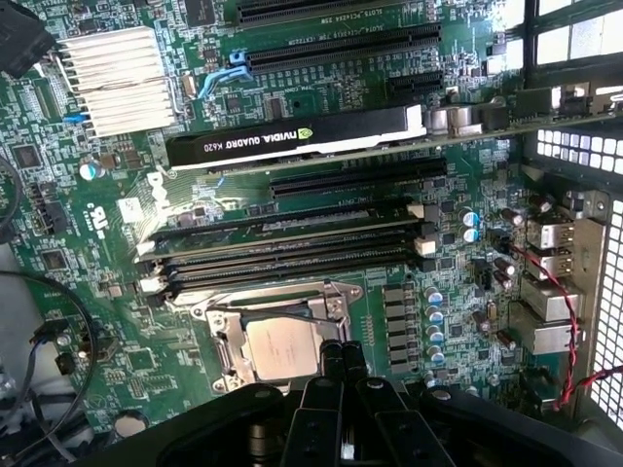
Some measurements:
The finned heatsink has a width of 0.046 meters.
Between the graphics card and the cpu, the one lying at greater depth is the cpu.
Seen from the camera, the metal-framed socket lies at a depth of 0.235 meters.
